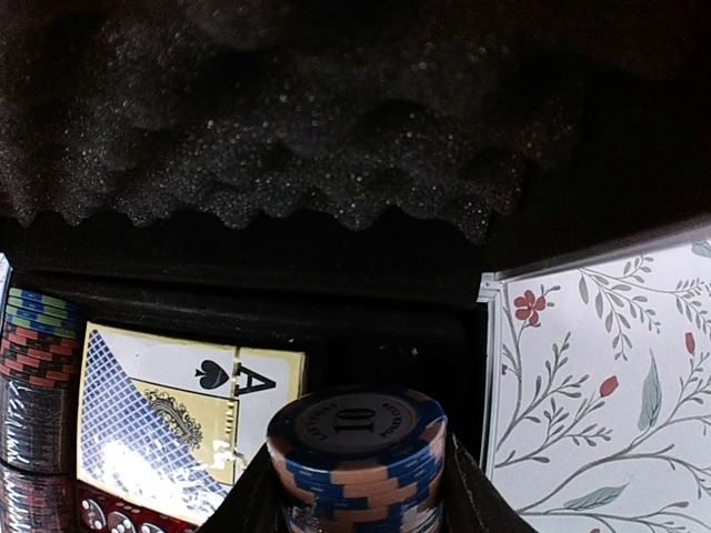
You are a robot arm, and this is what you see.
Operator: Tell me whether the surface at (557, 315) is closer to the camera than the surface at (239, 466). Answer yes or no.
Robot: No
Operator: depth of the surface at (63, 429)
Robot: Looks like 4.2 inches.
Operator: How far is the surface at (89, 331) from where the picture was taken?
Robot: 4.6 inches, roughly.
Operator: Could you work out the distance between the surface at (557, 315) and the surface at (63, 429)?
Robot: About 7.7 inches.
Operator: Quick one: depth of the surface at (66, 264)?
Robot: About 4.3 inches.
Operator: how far apart the surface at (411, 436) and the surface at (66, 264)
Robot: 5.0 inches
Operator: Tell which is farther away: the surface at (541, 394) or the surface at (411, 436).
Robot: Probably the surface at (541, 394).
Operator: If you measured straight from the surface at (239, 466) to the surface at (541, 394) with a ruler, what would you get?
Robot: Around 4.2 inches, point to point.
